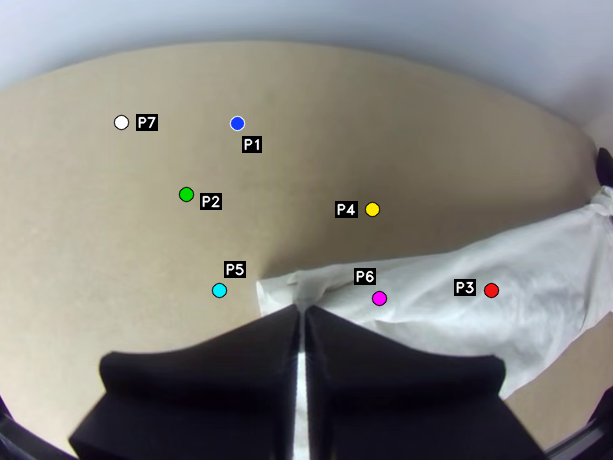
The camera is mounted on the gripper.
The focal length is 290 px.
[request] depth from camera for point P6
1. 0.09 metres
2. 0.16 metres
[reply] 2
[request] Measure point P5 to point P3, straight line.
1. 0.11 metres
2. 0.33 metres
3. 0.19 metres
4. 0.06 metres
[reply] 3
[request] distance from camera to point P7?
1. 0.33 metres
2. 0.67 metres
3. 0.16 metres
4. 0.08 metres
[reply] 3
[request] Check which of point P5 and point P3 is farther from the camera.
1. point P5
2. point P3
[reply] 2
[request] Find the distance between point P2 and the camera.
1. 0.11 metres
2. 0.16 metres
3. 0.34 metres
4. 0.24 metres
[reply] 2
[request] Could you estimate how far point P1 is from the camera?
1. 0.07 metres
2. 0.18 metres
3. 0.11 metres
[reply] 2
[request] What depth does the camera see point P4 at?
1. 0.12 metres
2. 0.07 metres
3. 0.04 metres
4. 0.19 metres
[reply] 4
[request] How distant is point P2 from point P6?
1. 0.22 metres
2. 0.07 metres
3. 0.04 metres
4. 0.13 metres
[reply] 4
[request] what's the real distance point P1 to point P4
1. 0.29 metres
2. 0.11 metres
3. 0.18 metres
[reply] 2
